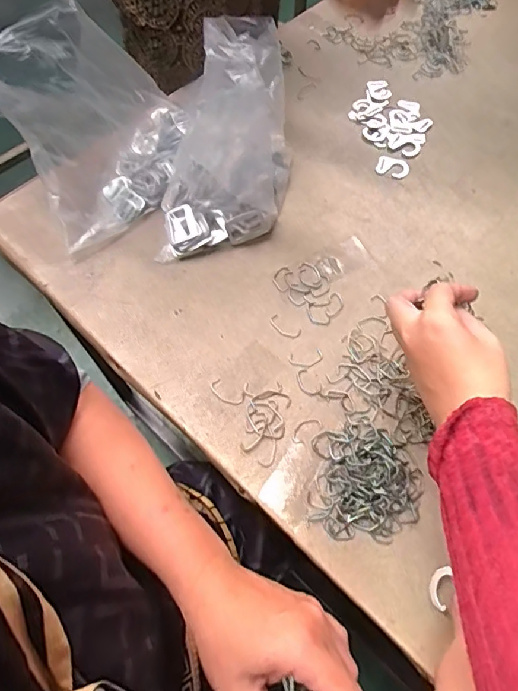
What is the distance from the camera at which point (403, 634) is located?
43.1 cm

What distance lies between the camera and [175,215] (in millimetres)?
581

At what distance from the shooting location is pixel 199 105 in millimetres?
521

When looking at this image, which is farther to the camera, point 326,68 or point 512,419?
point 326,68

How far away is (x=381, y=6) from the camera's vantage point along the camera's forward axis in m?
0.461

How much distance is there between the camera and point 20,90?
1.667 feet

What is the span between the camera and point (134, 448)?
15.30 inches

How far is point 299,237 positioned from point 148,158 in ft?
0.760

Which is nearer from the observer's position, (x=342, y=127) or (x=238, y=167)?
(x=238, y=167)

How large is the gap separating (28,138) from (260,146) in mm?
270

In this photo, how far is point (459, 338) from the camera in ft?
1.036

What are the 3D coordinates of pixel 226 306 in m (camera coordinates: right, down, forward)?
(-0.037, -0.053, 0.555)

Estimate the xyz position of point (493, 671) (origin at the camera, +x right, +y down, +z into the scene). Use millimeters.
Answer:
(112, 150, 248)

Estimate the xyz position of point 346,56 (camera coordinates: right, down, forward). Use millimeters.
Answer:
(159, -526, 780)

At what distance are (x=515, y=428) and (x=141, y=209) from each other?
49.3 centimetres

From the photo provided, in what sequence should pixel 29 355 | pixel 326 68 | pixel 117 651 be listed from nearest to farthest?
pixel 117 651 < pixel 29 355 < pixel 326 68

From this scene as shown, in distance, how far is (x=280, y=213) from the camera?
24.15 inches

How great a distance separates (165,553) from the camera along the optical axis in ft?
1.150

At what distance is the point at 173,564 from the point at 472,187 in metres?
0.593

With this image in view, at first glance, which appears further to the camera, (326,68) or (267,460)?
(326,68)

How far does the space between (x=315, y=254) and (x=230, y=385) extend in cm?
19.9

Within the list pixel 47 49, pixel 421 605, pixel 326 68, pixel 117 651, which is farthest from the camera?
pixel 326 68

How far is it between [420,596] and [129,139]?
626 mm
